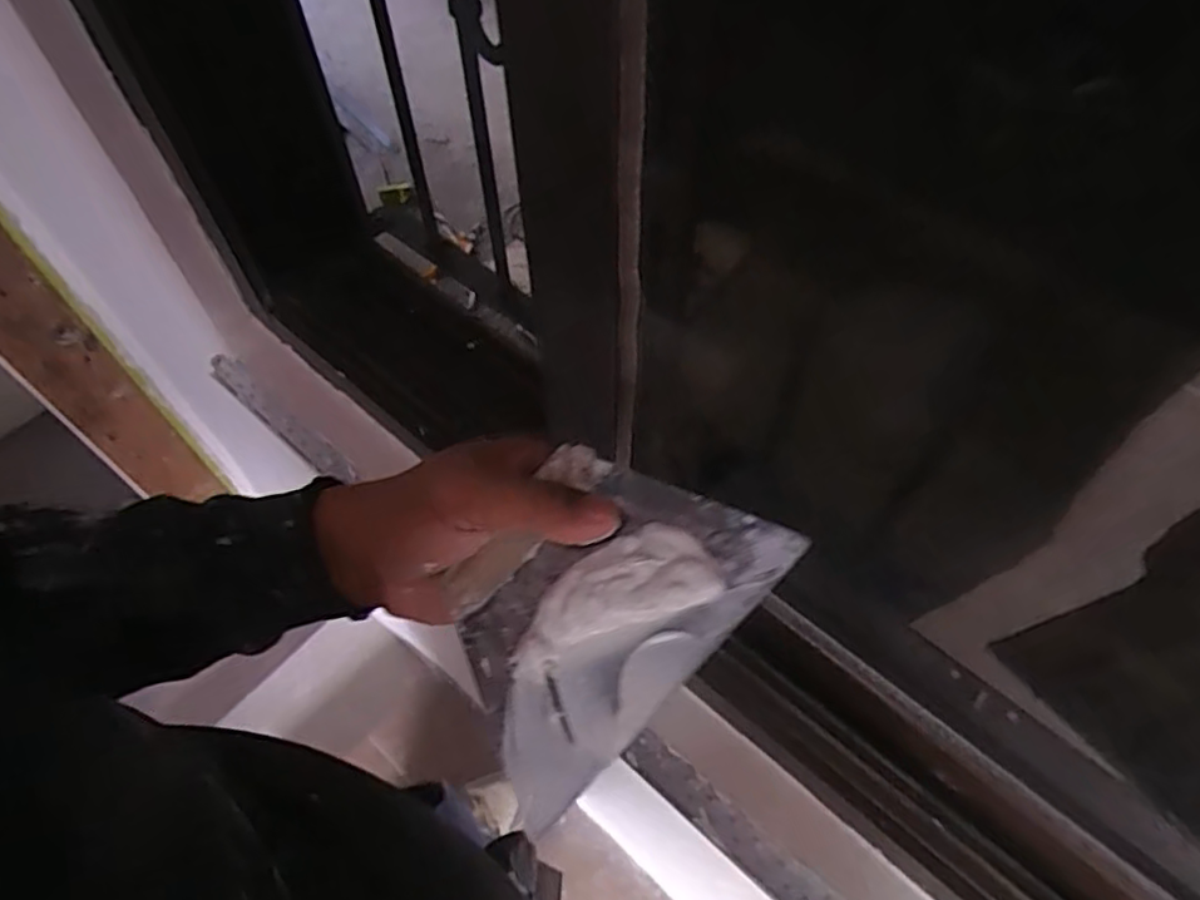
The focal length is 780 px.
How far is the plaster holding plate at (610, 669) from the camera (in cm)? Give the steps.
Endpoints: (793, 531), (520, 829)
True span: about 15.6 cm
Span in pixels = sqrt((793 - 520)^2 + (829 - 531)^2) = 404 px
Distance = focal length * true span / span in pixels = 780 * 15.6 / 404 = 30.1 cm
